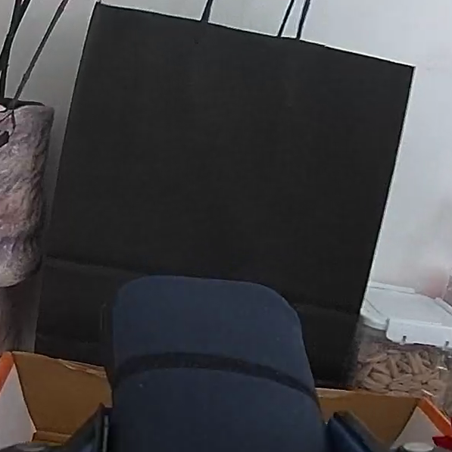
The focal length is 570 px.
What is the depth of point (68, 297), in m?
0.437
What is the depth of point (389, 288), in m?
0.560
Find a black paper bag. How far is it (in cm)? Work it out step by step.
Pixel: (217, 152)
Endpoints: (62, 146), (383, 209)
Size in the image = √((383 − 62)² + (209 − 146)²) = 327 px
True size ≈ 24.9 cm
Distance = focal length × true size ÷ size in the image = 570 × 24.9 ÷ 327 = 43.4 cm
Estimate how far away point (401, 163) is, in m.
0.538
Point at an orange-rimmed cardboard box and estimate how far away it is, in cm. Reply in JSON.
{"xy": [41, 398], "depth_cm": 39.3}
